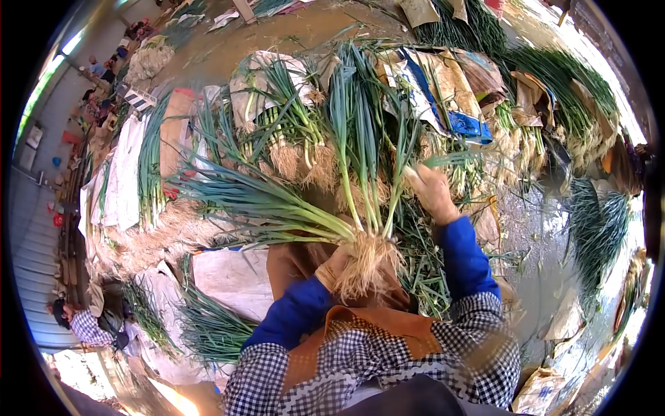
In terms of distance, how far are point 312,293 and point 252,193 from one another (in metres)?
0.362

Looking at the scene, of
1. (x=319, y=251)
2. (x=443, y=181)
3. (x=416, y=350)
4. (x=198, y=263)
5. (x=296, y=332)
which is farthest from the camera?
(x=198, y=263)

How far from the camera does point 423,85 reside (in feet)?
1.982

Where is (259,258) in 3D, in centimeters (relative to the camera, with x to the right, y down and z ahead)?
(-35.6, 22.5, 93.7)

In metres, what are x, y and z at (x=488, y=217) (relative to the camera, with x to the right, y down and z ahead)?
(0.687, 0.030, 0.772)

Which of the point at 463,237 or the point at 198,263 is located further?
the point at 198,263

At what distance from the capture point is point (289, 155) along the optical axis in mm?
541

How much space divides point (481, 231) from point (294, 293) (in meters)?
0.819

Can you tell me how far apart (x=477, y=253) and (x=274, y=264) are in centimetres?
50.4

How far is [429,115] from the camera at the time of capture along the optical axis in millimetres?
569

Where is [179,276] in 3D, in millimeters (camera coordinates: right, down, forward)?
(-978, 412, 1022)

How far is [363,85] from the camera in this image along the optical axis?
2.023 feet

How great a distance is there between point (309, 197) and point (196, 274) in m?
0.854

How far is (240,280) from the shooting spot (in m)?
0.933

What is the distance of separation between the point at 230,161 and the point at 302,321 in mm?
535

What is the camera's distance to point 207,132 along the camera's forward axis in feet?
1.942

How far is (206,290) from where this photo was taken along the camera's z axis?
943mm

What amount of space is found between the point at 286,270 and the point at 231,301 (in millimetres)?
603

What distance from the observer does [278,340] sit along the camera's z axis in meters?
0.345

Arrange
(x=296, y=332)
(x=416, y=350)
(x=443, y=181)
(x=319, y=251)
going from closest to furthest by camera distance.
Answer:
(x=416, y=350)
(x=443, y=181)
(x=296, y=332)
(x=319, y=251)

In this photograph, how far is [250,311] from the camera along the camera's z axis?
89.4 centimetres

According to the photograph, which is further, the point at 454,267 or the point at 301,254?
the point at 301,254
